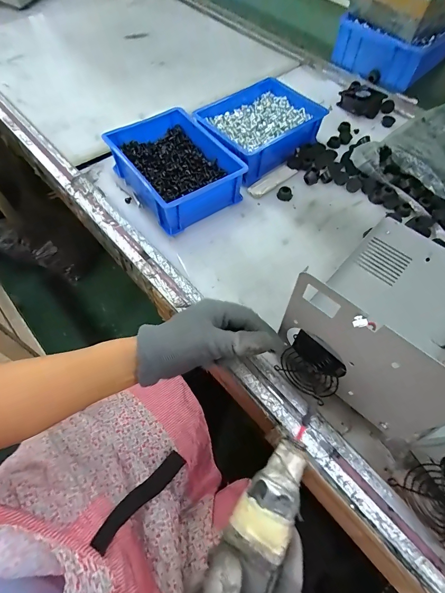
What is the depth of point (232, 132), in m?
0.54
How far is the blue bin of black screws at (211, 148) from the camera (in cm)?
51.3
